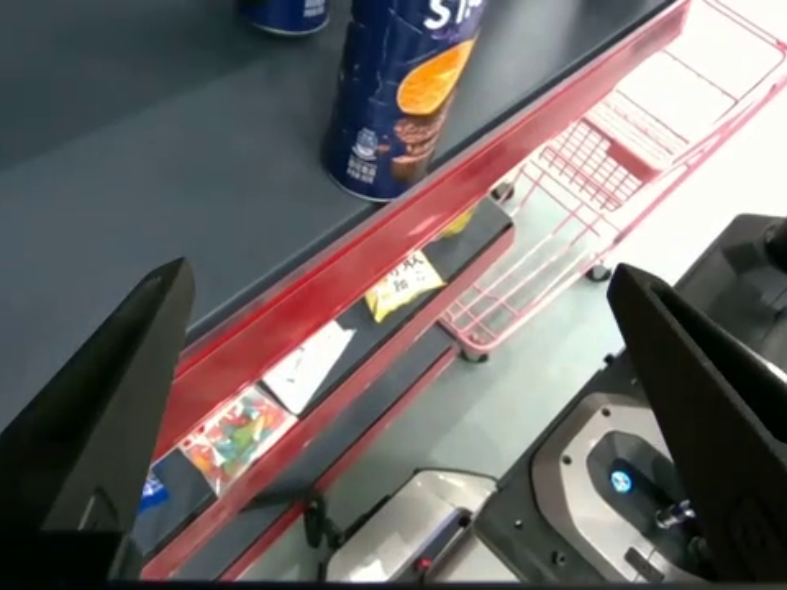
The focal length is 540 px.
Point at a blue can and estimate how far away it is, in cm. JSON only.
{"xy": [410, 35], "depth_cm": 24.0}
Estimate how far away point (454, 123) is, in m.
0.368
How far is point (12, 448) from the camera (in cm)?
7.5
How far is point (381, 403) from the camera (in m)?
1.167
